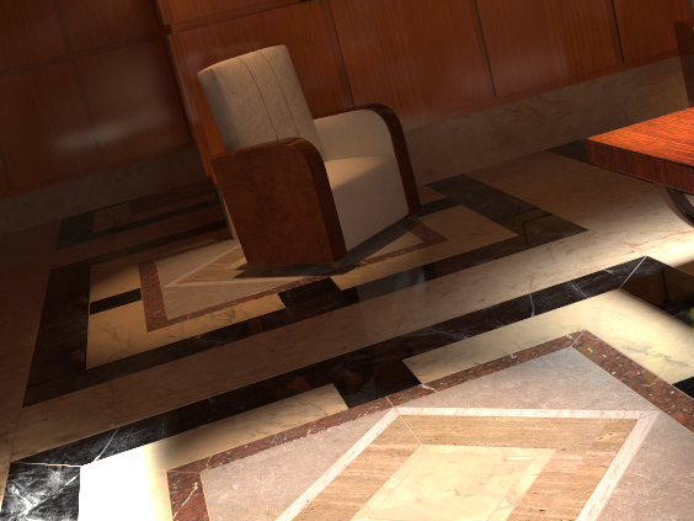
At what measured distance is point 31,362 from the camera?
464 centimetres

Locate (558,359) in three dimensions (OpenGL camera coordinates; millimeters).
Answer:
(638, -298, -3277)

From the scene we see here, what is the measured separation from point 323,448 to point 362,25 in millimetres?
3170

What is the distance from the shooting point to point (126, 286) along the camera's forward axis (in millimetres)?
5488

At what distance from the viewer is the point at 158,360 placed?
425 cm

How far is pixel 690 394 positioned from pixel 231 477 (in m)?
1.27

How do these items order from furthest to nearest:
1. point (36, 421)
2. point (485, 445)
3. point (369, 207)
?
point (369, 207) > point (36, 421) > point (485, 445)

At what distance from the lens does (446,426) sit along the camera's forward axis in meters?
3.04

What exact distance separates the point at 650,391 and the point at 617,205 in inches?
75.5

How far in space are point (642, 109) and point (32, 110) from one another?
13.4 feet

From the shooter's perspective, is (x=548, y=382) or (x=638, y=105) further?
(x=638, y=105)

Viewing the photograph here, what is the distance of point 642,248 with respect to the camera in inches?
160

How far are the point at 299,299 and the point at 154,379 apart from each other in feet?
2.46

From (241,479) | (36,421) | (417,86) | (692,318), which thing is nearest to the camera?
(241,479)

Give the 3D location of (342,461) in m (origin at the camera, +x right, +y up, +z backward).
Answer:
(-0.01, -0.54, -3.00)

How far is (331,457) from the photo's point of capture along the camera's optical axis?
3045 millimetres

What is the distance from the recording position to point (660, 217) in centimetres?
437

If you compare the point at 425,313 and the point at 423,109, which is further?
the point at 423,109

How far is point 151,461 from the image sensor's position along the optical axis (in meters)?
3.35

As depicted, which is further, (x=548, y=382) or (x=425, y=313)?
(x=425, y=313)

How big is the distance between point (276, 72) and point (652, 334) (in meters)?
2.56

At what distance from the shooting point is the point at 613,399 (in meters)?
2.92

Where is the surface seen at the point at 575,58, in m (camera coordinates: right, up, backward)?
(1.29, 1.14, -6.03)
